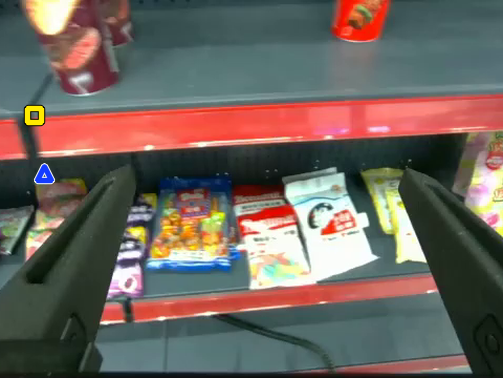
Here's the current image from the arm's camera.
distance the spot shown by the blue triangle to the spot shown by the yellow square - 0.497m
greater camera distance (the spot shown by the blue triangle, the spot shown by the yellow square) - The spot shown by the blue triangle
